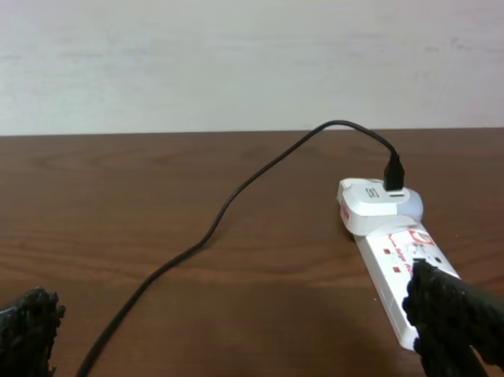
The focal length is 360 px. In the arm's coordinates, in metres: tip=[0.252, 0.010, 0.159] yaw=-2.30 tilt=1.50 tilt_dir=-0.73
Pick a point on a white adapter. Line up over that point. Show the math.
White adapter: pixel (381, 214)
Spot straight below the gripper: below the image
Gap right in the image ≈ 0.143 m
Gap up in the image ≈ 0.195 m
Image right, in the arm's axes = (cos(yaw), sin(yaw)) = (cos(-2.30), sin(-2.30)) = (-0.666, -0.746)
Image up, in the arm's axes = (-sin(yaw), cos(yaw)) = (0.746, -0.666)
Move = gap right · image right + gap up · image up = 0.143 · (-0.666, -0.746) + 0.195 · (0.746, -0.666) = (0.050, -0.237) m
Goal = tip + move = (0.252, 0.010) + (0.050, -0.237) = (0.302, -0.227) m
Distance to move = √(0.050² + (-0.237)²) = 0.242 m
Lined up to begin with (within 0.02 m)? 0.242 ≥ 0.02, so no
